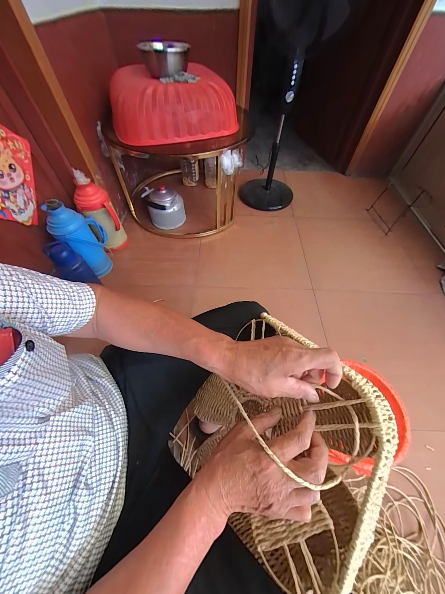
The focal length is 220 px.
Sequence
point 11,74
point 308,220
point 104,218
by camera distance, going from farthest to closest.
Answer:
1. point 308,220
2. point 104,218
3. point 11,74

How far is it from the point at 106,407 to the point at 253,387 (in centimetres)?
24.8

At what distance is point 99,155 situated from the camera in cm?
103.5

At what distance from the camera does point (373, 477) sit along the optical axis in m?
0.239

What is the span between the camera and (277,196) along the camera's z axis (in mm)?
1435

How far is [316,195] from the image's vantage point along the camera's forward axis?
1437 millimetres

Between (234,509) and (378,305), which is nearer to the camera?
(234,509)

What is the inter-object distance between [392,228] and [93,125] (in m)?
1.673

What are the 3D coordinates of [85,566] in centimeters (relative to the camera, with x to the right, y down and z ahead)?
(-17.0, 33.5, 26.8)

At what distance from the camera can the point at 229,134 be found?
1.003m

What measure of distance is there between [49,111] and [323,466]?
4.048 ft

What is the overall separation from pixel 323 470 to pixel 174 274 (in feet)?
3.259

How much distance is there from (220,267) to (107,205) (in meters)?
0.590

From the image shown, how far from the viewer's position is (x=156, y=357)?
16.96 inches

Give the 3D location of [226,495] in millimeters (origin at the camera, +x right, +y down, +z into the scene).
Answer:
(5, 241, 262)

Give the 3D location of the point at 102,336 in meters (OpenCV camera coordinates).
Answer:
(-0.189, 0.062, 0.339)

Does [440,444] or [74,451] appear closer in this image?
[74,451]

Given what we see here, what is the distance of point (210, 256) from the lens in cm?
116.5

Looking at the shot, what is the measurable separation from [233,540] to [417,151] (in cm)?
233.0

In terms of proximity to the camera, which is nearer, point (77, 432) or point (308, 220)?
point (77, 432)

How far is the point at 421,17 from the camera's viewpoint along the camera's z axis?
114.8 cm

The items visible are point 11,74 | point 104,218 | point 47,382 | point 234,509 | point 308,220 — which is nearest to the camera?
point 47,382

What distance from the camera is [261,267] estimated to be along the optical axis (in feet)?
3.692
